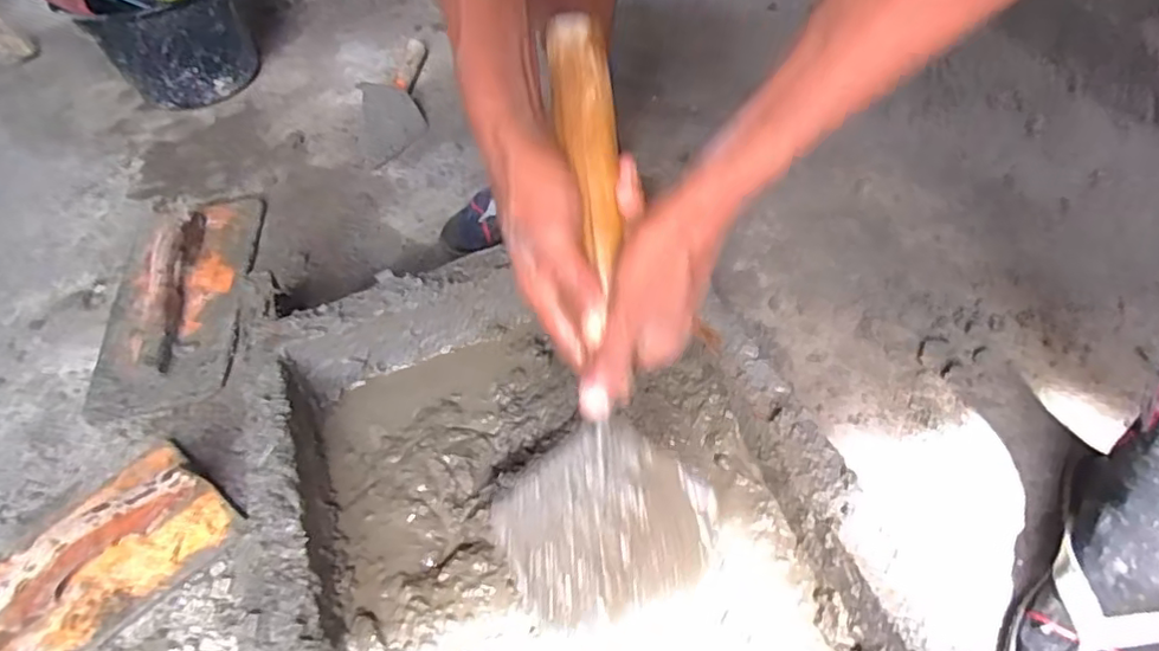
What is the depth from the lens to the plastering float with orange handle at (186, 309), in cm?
82.1
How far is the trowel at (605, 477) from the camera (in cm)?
40.4
